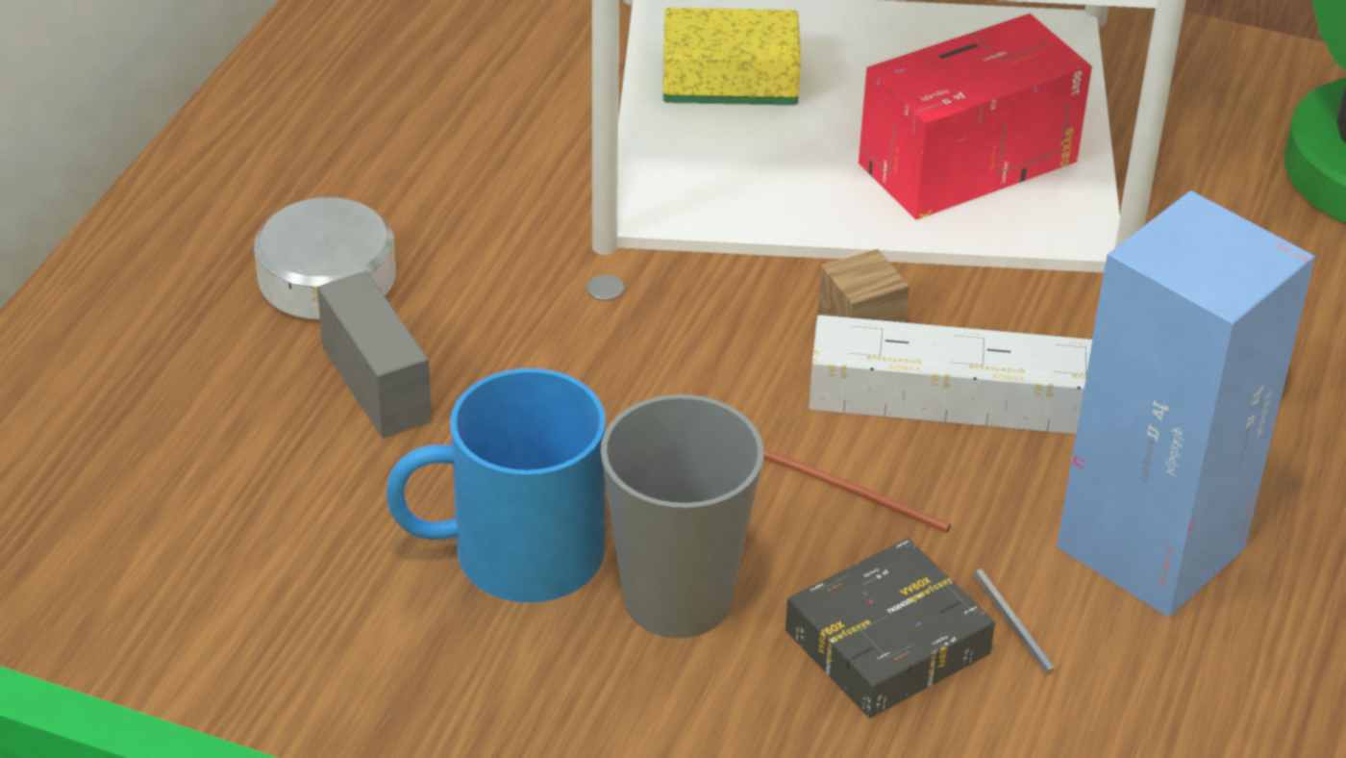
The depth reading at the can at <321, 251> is 1.58 m.
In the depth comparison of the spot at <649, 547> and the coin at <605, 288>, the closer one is the spot at <649, 547>.
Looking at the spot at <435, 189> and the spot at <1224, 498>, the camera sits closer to the spot at <1224, 498>.
